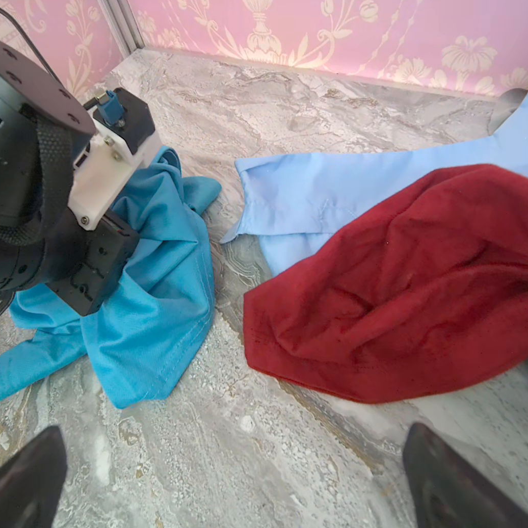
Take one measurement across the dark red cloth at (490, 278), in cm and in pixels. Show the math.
True size ≈ 12.0 cm
Edge pixels: (479, 381), (503, 169)
Apparent size = sqrt((503 - 479)^2 + (381 - 169)^2) = 213 px
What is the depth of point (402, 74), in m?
0.44
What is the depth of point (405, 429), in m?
0.23
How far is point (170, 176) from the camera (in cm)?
30.4
